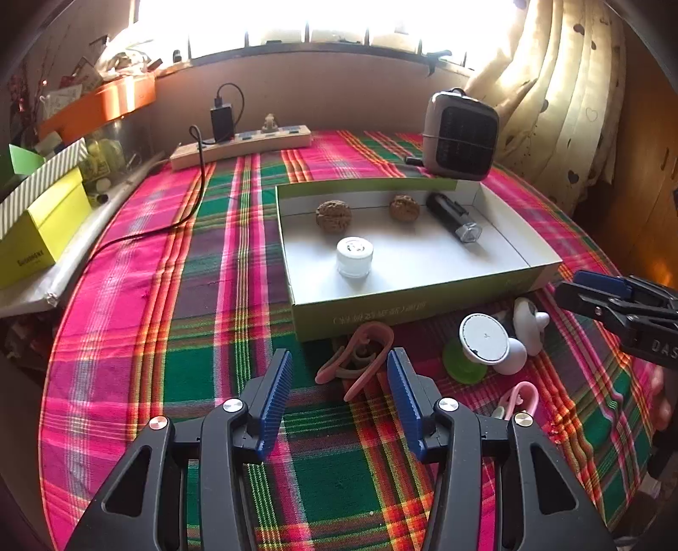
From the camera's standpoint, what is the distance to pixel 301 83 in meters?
0.46

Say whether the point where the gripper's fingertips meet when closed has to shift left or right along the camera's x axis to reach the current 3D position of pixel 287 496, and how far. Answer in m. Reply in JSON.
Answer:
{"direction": "left", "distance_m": 0.025}

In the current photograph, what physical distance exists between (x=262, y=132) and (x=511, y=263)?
443mm

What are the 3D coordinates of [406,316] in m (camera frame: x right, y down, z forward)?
(0.042, 0.018, 0.159)

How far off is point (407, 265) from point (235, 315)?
138mm

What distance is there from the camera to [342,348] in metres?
0.14

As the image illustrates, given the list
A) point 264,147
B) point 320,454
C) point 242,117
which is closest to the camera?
point 320,454

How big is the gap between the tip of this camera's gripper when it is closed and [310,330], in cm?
2.4

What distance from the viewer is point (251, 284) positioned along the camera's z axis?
7.39 inches

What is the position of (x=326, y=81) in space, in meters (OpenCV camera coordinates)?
(-0.027, -0.473, 0.461)

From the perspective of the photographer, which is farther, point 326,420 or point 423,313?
point 423,313

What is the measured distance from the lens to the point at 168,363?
0.14m

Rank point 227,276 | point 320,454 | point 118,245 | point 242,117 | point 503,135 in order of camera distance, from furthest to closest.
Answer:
point 503,135 > point 242,117 > point 118,245 > point 227,276 > point 320,454

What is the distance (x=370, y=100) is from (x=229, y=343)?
0.62 m

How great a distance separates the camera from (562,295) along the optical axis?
0.418ft

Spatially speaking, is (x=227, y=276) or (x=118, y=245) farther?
(x=118, y=245)

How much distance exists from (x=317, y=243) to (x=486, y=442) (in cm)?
19.0

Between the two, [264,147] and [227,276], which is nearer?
[227,276]

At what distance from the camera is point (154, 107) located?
383mm

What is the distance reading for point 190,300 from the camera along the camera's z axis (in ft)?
0.57

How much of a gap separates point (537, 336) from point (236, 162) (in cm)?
44.5

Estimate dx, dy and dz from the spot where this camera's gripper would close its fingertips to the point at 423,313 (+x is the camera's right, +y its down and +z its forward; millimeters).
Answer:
(55, -19, 32)

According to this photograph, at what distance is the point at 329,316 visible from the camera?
14.0cm

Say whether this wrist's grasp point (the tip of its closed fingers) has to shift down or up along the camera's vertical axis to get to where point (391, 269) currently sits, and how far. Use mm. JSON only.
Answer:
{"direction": "up", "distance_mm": 50}

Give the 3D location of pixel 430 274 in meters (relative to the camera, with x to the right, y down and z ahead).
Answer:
(0.074, -0.011, 0.202)

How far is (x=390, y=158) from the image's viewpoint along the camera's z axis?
0.39 metres

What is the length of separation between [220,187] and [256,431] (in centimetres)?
31.1
